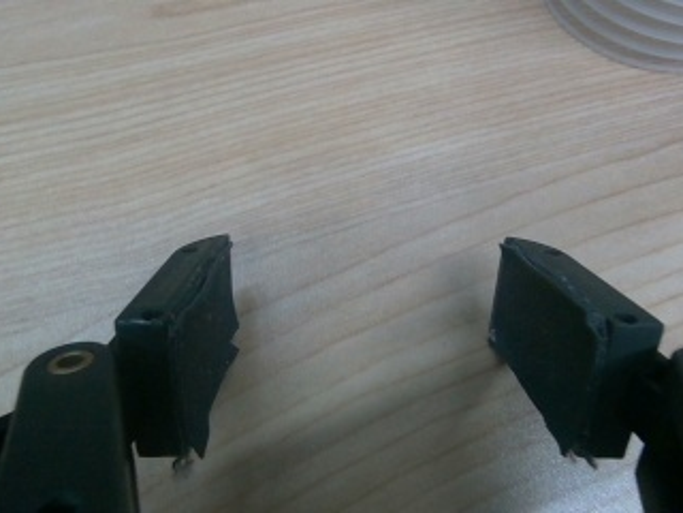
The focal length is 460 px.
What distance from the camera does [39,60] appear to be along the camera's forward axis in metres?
0.132

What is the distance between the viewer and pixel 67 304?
104mm

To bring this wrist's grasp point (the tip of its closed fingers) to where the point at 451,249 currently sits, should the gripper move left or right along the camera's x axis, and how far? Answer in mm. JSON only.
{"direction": "right", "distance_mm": 21}

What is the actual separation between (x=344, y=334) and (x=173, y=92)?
85 mm

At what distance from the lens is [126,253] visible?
110 millimetres

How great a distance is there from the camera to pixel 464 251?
0.113m

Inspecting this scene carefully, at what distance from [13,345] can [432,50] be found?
136 mm

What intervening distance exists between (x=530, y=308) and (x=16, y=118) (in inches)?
5.46

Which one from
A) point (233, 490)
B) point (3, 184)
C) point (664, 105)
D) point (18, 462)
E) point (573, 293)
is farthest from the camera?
point (664, 105)

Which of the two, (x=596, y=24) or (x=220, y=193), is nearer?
(x=220, y=193)

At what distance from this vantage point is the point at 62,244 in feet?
0.359

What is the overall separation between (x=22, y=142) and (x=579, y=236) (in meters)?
0.148

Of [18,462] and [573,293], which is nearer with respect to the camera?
[18,462]

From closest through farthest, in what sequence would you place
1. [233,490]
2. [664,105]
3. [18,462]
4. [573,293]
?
1. [18,462]
2. [573,293]
3. [233,490]
4. [664,105]

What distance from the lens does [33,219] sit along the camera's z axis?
112 mm

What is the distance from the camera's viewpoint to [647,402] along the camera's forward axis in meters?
0.064

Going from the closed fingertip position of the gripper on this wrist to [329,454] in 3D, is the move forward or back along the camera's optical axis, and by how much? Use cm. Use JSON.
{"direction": "back", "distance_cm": 1.8}

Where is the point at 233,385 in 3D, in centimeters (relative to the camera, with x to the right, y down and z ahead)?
(-2.3, 2.8, 9.9)

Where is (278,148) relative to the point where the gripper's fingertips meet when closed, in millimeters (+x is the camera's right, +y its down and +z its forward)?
(-22, -35, 10)

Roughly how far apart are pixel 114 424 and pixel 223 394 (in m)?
0.048

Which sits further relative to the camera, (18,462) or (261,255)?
(261,255)

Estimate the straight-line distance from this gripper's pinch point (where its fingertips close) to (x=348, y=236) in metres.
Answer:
0.012

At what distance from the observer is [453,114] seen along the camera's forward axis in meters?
0.131

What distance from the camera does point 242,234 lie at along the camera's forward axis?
11.3cm

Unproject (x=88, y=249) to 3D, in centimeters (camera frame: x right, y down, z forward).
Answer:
(-6.2, -0.2, 11.0)

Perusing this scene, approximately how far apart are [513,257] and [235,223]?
0.065 m

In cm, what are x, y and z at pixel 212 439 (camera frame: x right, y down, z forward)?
(-2.7, 3.8, 9.4)
